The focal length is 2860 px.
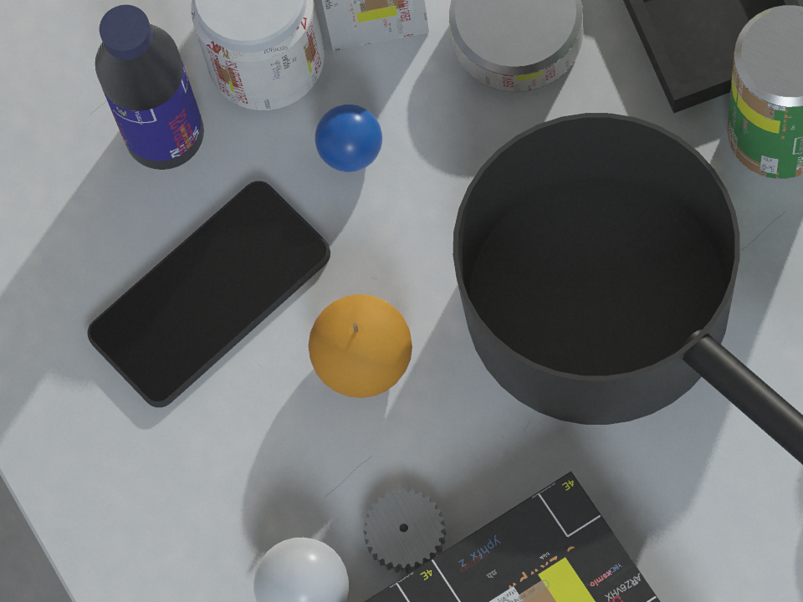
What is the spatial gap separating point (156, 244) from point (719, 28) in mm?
386

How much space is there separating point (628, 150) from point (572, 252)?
0.08m

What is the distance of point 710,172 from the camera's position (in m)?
1.70

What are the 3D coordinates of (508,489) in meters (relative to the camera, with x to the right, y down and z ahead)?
(0.065, 0.115, 1.742)

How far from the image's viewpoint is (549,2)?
5.943ft

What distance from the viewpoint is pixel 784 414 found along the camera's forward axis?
1.63 metres

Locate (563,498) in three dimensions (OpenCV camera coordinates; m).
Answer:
(0.096, 0.117, 1.686)

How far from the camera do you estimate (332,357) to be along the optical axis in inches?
67.84

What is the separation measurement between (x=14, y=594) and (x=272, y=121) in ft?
3.20

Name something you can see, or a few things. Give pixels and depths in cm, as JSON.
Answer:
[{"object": "gear", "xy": [399, 519], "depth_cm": 172.5}, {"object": "ball", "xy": [348, 138], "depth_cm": 178.3}]

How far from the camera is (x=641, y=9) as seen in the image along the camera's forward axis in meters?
1.82

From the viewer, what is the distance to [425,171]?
5.959ft

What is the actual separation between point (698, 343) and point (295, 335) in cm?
26.8

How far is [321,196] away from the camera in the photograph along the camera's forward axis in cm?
181.6

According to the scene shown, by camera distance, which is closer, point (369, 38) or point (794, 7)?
point (794, 7)

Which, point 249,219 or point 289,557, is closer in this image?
point 289,557

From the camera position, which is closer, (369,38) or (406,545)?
(406,545)

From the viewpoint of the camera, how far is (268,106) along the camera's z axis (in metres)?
1.83
